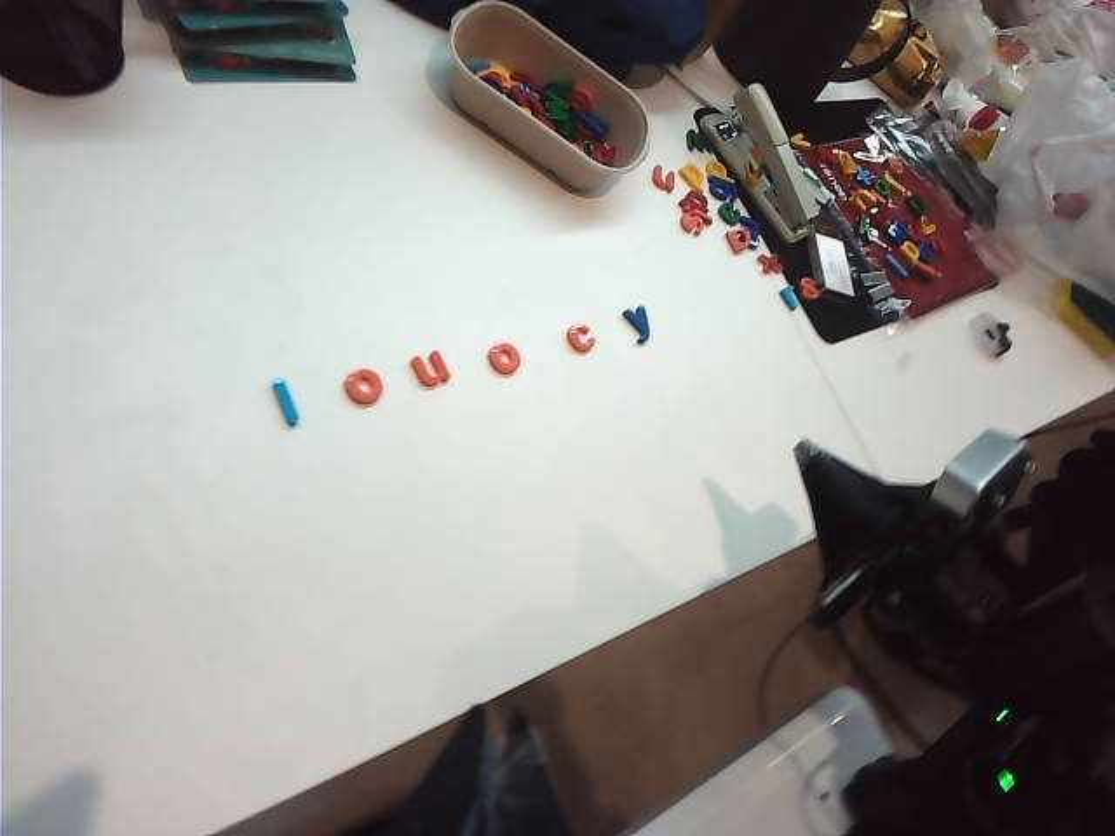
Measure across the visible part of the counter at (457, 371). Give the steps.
Real size ≈ 47.2 cm
Opposite edges: (315, 85), (593, 645)
Apparent size = sqrt((593 - 315)^2 + (645 - 85)^2) = 625 px
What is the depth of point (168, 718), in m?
0.406
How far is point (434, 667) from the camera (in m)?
0.478
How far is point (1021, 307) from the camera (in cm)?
99.2
